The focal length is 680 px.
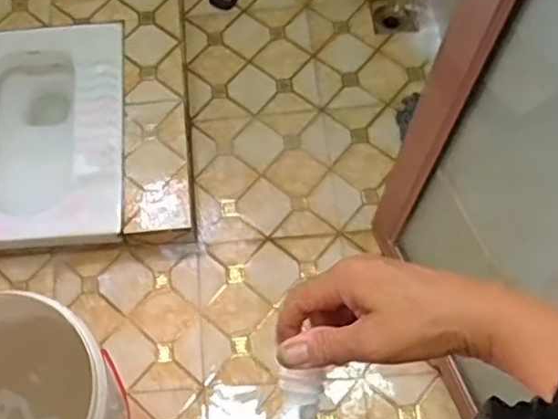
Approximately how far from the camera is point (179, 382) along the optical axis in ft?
4.222

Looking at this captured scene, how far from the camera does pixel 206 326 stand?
4.345ft

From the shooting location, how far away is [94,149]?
1.362 m

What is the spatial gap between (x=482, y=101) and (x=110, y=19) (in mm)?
939

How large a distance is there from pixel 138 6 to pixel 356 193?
64.3cm

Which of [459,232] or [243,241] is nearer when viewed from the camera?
[459,232]

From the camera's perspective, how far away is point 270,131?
150.3 centimetres

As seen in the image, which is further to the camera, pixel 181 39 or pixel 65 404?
pixel 181 39

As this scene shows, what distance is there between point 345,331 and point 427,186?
0.702 m

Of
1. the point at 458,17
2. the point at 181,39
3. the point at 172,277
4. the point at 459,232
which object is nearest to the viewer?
the point at 458,17

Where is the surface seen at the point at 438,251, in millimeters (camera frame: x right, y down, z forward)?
(253, 68, 1118)

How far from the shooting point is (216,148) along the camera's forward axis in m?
1.481

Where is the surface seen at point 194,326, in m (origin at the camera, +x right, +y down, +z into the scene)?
(-0.167, 0.230, 1.319)

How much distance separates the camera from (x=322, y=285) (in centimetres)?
44.0

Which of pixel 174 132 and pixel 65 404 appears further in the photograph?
pixel 174 132

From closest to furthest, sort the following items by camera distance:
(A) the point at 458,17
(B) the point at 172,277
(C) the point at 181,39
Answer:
(A) the point at 458,17 → (B) the point at 172,277 → (C) the point at 181,39

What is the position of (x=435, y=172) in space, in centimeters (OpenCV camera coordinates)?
(23.0, -5.4, 103.8)

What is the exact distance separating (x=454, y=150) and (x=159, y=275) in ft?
2.149

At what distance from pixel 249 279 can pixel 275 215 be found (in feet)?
0.481

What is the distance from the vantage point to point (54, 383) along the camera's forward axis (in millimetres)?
1027

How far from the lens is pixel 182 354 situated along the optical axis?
1.306 meters

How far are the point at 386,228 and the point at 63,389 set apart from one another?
2.125ft

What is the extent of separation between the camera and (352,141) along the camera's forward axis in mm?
1494
